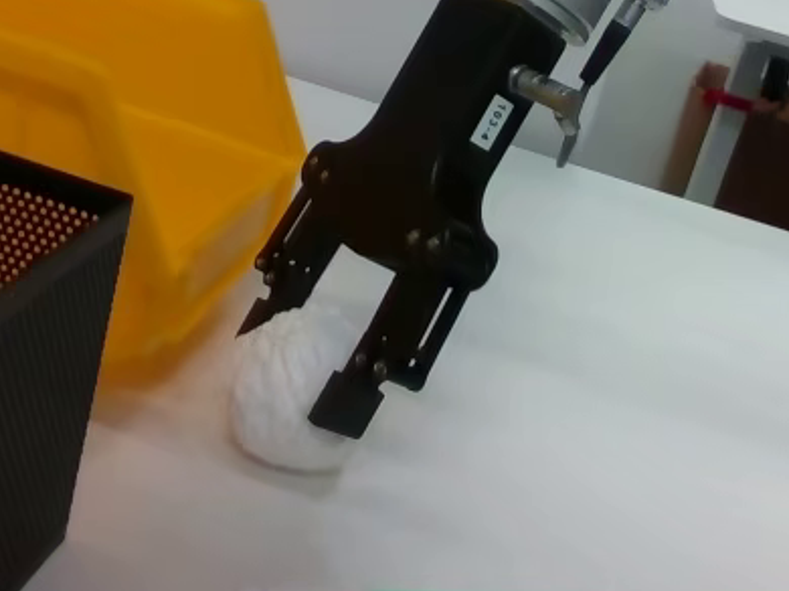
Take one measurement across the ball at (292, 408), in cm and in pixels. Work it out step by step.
Real span ≈ 5.3 cm
Edges: (291, 313), (293, 470)
Span in pixels = sqrt((293 - 291)^2 + (470 - 313)^2) = 157 px
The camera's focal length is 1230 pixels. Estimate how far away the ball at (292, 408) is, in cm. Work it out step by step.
Distance from the camera = focal length * real span / span in pixels = 1230 * 5.3 / 157 = 41.5 cm
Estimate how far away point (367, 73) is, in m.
0.851
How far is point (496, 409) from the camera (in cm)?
48.9
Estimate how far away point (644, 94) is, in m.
2.852
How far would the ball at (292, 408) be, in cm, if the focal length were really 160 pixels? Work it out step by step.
Distance from the camera = focal length * real span / span in pixels = 160 * 5.3 / 157 = 5.4 cm
